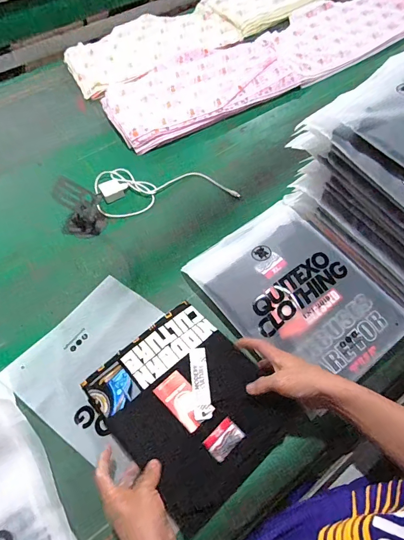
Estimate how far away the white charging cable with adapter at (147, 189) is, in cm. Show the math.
Edges: (101, 214), (236, 191)
Physical size ≈ 29.9 cm
Size in the image = √((236 - 101)² + (214 - 191)²) = 137 px
Focal length ≈ 360 px
Depth = focal length × physical size / size in the image = 360 × 29.9 / 137 = 78.6 cm
